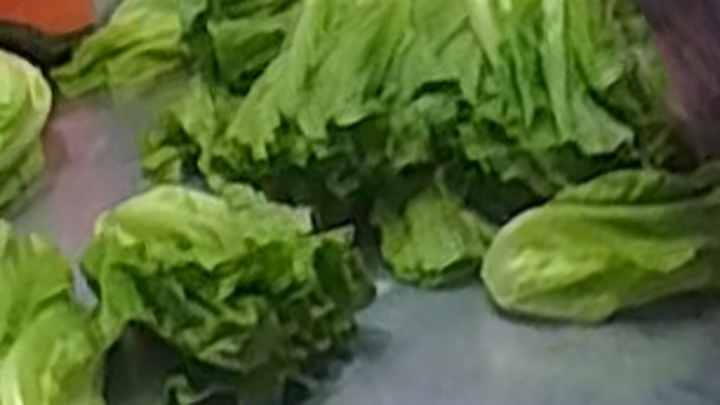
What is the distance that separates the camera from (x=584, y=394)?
78.3 centimetres

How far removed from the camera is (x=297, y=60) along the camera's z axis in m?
0.920

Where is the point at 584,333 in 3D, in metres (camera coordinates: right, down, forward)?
(0.112, 0.065, 0.819)

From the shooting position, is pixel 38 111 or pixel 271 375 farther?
pixel 38 111

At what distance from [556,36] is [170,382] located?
0.281 m

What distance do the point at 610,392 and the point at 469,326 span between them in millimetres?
84

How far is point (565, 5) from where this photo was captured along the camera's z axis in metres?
0.871

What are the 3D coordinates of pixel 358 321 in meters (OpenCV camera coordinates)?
(-0.001, 0.060, 0.819)

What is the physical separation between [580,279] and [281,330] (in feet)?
0.526

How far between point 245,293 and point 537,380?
15.4 centimetres

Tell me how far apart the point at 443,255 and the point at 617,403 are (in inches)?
5.34

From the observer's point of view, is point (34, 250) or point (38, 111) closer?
point (34, 250)

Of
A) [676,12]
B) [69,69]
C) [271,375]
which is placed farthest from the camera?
[69,69]

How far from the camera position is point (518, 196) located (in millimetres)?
862

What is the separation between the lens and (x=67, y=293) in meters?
0.786

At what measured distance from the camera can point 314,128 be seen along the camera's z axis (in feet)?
2.849

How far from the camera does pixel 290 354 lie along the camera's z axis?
2.515 ft

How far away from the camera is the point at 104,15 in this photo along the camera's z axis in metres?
1.128

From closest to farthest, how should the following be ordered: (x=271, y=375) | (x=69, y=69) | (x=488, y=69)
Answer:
1. (x=271, y=375)
2. (x=488, y=69)
3. (x=69, y=69)

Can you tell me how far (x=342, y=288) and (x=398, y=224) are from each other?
9.1cm

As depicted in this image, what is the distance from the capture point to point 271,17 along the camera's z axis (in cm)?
97.9

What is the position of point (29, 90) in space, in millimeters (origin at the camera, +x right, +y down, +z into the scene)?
(-198, -67, 941)

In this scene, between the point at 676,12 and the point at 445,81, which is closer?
the point at 676,12
